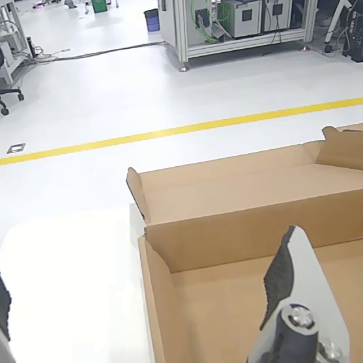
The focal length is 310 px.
| which nearer the surface at (95,50) vs the surface at (216,342) | surface at (216,342) |
| depth of the surface at (324,10) (metres) | 3.29 |
| camera range to the surface at (66,22) (metres) | 5.23 |
| distance from camera to the surface at (81,29) (metres) | 4.88 |
| greater camera distance (the surface at (158,164), the surface at (183,126)) | surface at (183,126) |
| the surface at (66,22) ↔ the surface at (183,126) distance (metres) | 4.30 |
